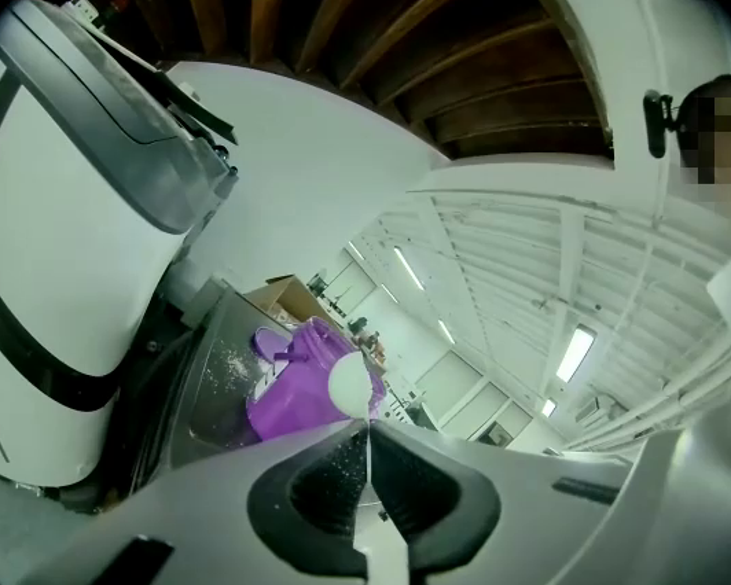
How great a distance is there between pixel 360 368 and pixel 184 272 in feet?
5.094

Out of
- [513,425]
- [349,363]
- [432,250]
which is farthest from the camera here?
[513,425]

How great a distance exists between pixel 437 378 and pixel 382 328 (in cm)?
213.1

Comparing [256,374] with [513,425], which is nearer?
[256,374]

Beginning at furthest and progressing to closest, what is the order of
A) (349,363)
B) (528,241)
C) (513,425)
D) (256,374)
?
(513,425)
(528,241)
(256,374)
(349,363)

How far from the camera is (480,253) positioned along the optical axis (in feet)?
7.895

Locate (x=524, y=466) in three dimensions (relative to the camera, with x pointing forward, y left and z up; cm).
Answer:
(4.2, -5.1, -5.3)

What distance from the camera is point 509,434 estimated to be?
3.806 meters

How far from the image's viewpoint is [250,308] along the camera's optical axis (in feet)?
1.814

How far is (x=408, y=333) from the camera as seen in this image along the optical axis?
221.05 inches

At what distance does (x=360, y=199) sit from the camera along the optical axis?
148.4 centimetres

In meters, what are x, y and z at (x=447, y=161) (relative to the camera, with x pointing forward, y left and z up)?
(1.603, -0.692, 1.141)

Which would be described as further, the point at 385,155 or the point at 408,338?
the point at 408,338

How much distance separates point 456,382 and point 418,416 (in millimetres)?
1428

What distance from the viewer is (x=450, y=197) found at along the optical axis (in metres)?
2.144

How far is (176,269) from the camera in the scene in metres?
1.089

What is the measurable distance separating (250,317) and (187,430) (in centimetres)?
38.0

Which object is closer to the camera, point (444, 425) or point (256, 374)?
point (256, 374)

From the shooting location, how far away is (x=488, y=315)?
10.658ft

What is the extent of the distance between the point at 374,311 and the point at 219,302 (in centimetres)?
539.6

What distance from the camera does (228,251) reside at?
1209mm

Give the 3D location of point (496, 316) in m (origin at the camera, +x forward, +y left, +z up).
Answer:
(3.059, -2.140, -0.352)

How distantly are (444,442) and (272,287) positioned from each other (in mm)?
1070
